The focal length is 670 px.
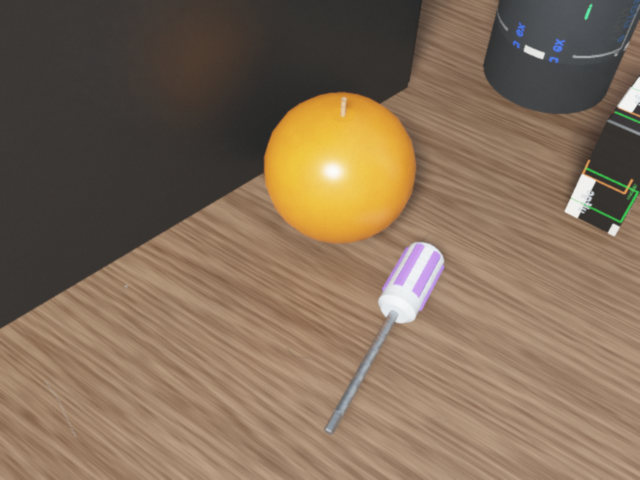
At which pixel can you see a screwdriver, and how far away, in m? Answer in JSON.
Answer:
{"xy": [396, 308], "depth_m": 0.334}

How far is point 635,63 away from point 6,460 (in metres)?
0.473

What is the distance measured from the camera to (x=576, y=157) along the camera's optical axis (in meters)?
0.428

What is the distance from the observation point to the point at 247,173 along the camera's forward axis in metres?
0.402

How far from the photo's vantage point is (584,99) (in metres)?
0.447

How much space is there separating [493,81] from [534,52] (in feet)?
0.146

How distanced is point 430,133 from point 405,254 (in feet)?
0.380

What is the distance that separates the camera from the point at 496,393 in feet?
1.063

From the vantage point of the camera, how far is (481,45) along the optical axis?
50.0 cm

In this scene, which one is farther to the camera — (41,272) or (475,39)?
(475,39)

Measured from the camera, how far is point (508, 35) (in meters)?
0.435

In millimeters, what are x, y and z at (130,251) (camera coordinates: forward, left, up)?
(373, 105, -6)

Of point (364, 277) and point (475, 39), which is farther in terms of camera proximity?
point (475, 39)

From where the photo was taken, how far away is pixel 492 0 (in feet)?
1.768

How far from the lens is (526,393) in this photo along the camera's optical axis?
32.4 centimetres

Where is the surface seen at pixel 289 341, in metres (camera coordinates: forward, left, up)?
(0.340, 0.015, -0.051)

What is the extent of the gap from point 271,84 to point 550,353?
203 millimetres

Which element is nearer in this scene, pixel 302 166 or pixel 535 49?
pixel 302 166
